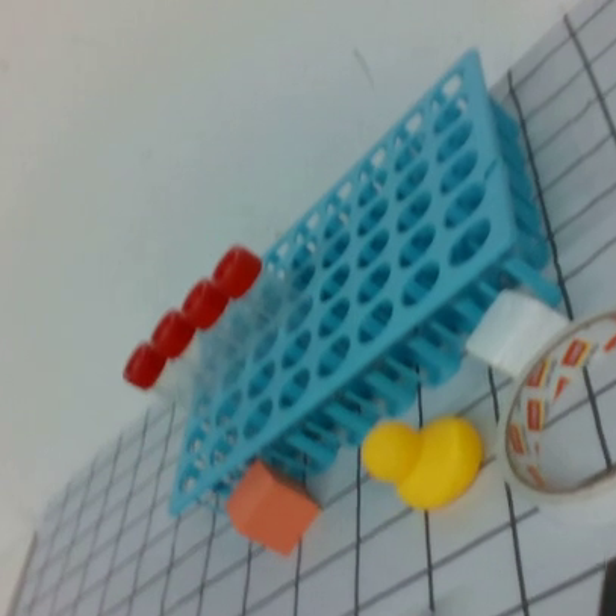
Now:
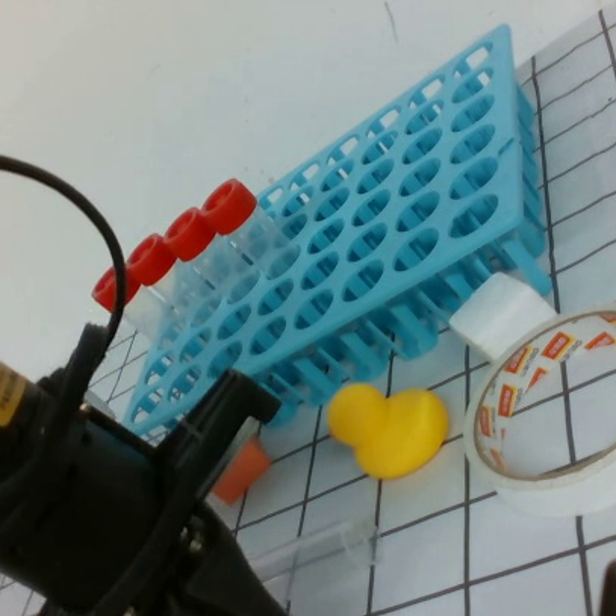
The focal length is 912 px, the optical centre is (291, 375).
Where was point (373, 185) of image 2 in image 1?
[372, 225]
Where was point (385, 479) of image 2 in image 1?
[430, 508]
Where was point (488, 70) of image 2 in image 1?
[463, 96]
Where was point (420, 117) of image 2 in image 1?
[406, 151]
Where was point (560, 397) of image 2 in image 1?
[587, 402]
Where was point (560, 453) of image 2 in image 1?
[595, 458]
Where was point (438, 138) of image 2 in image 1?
[425, 170]
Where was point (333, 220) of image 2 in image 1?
[339, 265]
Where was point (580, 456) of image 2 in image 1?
[615, 459]
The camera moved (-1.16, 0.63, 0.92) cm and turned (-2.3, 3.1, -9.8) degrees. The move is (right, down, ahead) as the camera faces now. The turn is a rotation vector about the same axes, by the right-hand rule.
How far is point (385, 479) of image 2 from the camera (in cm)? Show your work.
Match in image 1: (430, 508)
Lens distortion: small
Corrected for the turn = (430, 508) rotated by (2.3, -3.1, 9.8) degrees = (358, 488)
Shift in x = 358 − 385 = -27 px
Pixels from centre = 358 − 291 = 67 px
Depth = (focal length × move right − pixels from centre × move ahead) / shift = (912 × (-1.16) − 67 × 0.92) / (-27) = (-1057.92 − 61.64) / (-27) = -1119.56 / (-27) = 41.5 cm
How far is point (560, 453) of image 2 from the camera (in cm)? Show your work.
Match in image 1: (595, 458)
Lens distortion: small
Corrected for the turn = (595, 458) rotated by (2.3, -3.1, 9.8) degrees = (525, 466)
Shift in x = 525 − 560 = -35 px
Pixels from centre = 525 − 291 = 234 px
Depth = (focal length × move right − pixels from centre × move ahead) / shift = (912 × (-1.16) − 234 × 0.92) / (-35) = (-1057.92 − 215.28) / (-35) = -1273.2 / (-35) = 36.4 cm
